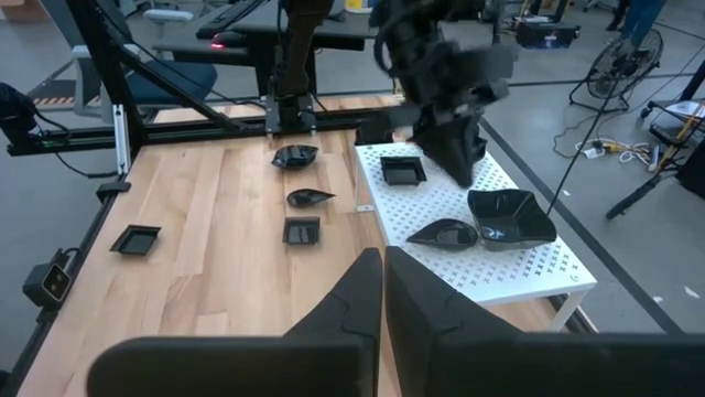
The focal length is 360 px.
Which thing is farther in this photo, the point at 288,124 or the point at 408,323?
the point at 288,124

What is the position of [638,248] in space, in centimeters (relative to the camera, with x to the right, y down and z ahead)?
(150.6, 25.2, 184.7)

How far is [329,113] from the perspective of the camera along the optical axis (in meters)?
0.95

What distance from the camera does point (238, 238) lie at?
0.63 meters

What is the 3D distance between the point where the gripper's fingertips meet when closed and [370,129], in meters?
0.24

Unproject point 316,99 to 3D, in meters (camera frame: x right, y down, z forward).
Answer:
(-0.093, -0.278, 0.990)

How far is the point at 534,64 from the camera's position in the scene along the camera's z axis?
12.074 ft

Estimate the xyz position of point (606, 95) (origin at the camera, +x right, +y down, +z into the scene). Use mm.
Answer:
(2104, -861, 2903)

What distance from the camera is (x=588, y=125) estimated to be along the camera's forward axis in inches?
108.68

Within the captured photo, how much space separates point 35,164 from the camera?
873 millimetres

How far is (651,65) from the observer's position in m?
2.74

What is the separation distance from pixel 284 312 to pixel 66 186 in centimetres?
66.5

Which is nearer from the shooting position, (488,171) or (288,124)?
(488,171)

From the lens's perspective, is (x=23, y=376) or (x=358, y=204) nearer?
(x=23, y=376)

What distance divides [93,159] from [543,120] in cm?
293.7

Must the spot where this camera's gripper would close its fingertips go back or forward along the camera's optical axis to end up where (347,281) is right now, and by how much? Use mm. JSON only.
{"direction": "back", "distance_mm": 30}

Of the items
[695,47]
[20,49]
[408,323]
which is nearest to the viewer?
[408,323]

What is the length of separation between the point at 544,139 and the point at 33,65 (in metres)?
4.48

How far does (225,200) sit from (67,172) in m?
0.46

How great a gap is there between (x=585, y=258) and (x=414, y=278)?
6.885ft

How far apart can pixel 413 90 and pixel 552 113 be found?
3.07 metres

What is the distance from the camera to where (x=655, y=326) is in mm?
1512

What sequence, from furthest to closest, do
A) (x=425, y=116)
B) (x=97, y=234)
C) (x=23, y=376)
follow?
1. (x=97, y=234)
2. (x=23, y=376)
3. (x=425, y=116)

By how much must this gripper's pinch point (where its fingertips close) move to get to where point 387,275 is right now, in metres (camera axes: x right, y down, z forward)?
(-0.001, 0.000, -0.020)

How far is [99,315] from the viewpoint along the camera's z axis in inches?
20.12

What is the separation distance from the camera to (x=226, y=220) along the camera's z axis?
661mm

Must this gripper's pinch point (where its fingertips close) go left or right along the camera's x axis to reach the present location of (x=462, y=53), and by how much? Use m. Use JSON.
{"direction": "right", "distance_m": 0.091}
